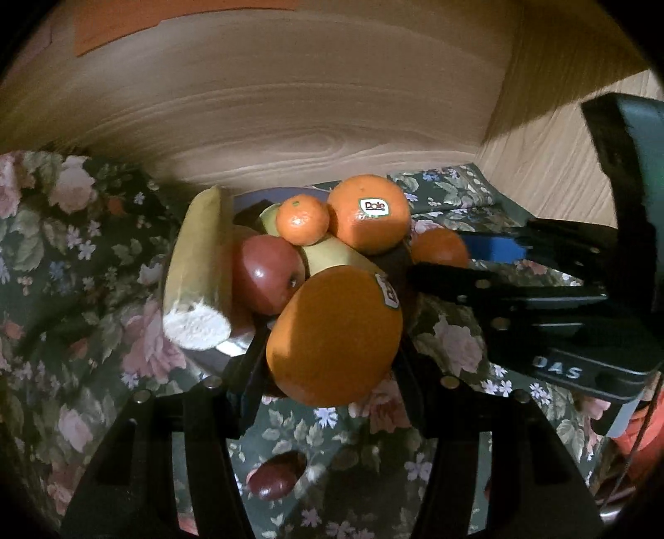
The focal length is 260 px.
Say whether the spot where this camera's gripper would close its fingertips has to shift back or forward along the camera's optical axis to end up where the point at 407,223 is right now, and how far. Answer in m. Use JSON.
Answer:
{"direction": "forward", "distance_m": 0.052}

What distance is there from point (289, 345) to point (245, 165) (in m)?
0.21

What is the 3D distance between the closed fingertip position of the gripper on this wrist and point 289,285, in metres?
0.04

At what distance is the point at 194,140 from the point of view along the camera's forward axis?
7.61 inches

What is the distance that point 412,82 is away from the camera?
226 millimetres

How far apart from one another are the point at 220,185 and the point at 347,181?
14.0 centimetres

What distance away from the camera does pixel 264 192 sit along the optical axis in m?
0.23

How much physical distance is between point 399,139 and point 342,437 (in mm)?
317

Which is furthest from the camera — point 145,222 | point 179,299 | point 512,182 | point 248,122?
point 512,182

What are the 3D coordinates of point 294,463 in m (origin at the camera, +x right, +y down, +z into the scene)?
(-0.021, 0.110, 0.110)

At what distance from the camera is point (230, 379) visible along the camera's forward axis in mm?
77

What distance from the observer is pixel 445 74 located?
22.4cm

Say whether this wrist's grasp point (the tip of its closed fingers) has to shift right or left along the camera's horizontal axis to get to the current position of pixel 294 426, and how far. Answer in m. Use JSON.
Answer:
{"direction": "left", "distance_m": 0.021}

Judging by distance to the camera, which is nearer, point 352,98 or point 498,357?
point 498,357

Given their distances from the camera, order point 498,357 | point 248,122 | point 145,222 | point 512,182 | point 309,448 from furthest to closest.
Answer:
point 512,182
point 248,122
point 145,222
point 309,448
point 498,357

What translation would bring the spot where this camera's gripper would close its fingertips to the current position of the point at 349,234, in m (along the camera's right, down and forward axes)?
(0.012, -0.058, 0.047)

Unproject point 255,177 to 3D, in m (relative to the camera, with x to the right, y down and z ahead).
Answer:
(-0.081, -0.097, 0.253)

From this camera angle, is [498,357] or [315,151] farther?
[315,151]

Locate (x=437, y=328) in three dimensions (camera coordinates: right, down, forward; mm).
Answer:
(79, 46, 176)

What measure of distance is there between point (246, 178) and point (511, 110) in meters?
0.38

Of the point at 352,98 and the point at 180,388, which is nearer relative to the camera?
the point at 180,388

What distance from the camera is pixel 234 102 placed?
18.4 centimetres

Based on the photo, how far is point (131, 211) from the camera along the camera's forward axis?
0.16 meters

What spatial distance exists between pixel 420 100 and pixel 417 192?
120 millimetres

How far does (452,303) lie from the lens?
0.19m

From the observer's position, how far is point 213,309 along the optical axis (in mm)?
100

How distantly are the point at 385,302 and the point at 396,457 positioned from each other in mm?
104
